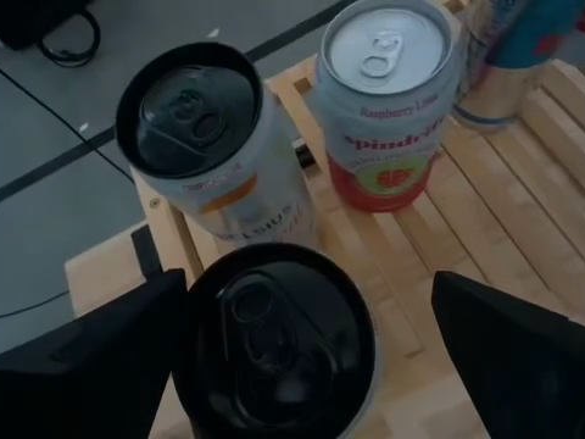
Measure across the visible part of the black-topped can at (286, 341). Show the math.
Actual span ≈ 4.9 cm
Endpoints: (184, 341), (374, 341)
Span in pixels = 374 - 184 = 190 px
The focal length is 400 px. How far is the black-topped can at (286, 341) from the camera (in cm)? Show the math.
Depth = focal length · actual span / span in pixels = 400 · 4.9 / 190 = 10.3 cm
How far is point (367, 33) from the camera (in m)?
0.166
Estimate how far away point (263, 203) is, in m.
0.151
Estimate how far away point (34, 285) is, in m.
1.424
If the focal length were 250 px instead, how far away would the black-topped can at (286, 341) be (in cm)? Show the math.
Depth = focal length · actual span / span in pixels = 250 · 4.9 / 190 = 6.4 cm
